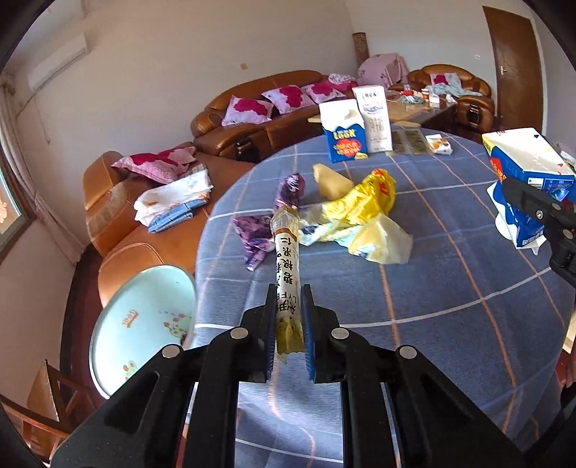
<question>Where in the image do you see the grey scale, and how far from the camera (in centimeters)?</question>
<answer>not in this picture</answer>
